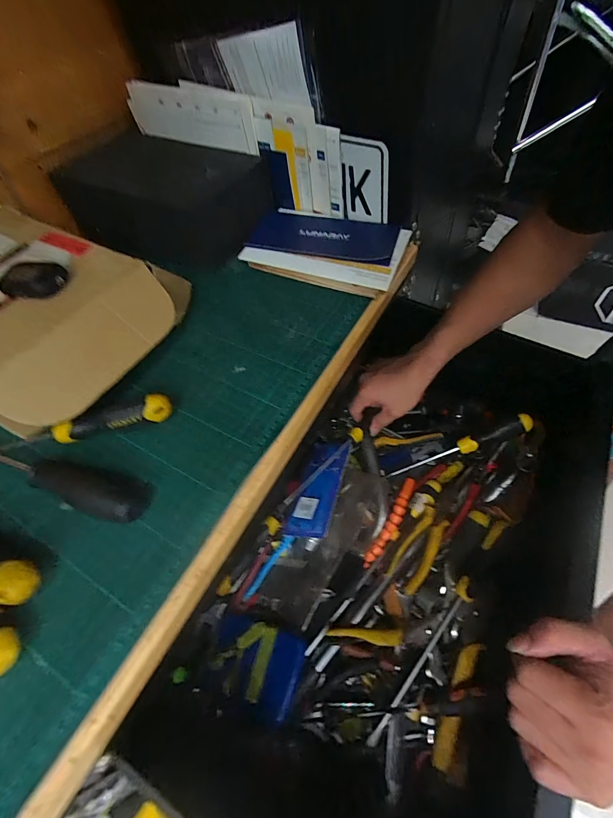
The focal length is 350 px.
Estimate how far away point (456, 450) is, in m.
0.55
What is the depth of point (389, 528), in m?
0.49
